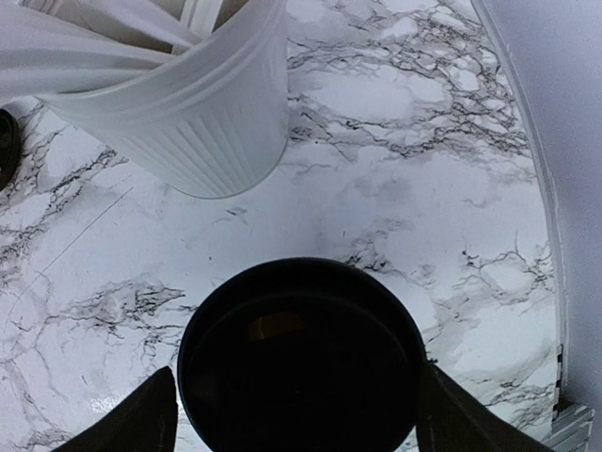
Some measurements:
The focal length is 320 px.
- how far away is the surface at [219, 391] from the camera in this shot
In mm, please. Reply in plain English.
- About 90 mm from the camera.
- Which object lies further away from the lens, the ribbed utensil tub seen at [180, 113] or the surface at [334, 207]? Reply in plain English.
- That would be the surface at [334, 207].
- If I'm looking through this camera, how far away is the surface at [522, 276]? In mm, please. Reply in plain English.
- That's 216 mm.
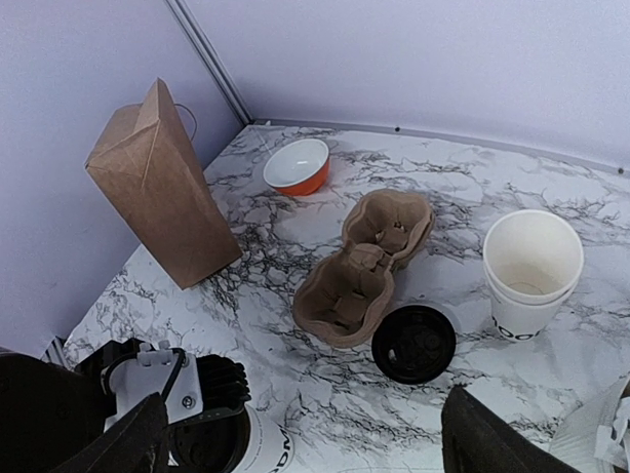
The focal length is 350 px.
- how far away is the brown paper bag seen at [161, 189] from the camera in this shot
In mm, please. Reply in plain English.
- About 442 mm from the camera.
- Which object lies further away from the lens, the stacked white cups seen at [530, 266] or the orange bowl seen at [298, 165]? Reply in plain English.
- That would be the orange bowl.
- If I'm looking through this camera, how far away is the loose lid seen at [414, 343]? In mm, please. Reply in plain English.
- That's 369 mm.
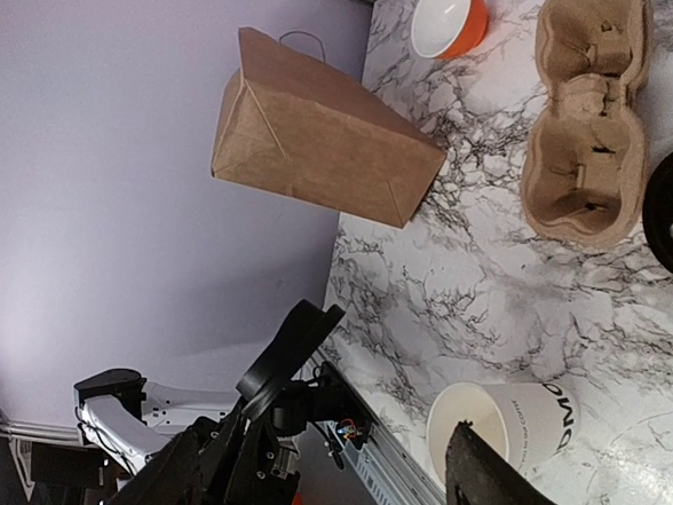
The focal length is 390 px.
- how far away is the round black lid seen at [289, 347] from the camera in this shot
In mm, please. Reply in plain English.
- About 200 mm from the camera.
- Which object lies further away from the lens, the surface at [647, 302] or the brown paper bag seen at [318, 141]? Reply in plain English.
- That would be the brown paper bag seen at [318, 141].
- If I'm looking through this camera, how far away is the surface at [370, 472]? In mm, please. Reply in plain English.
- That's 550 mm.
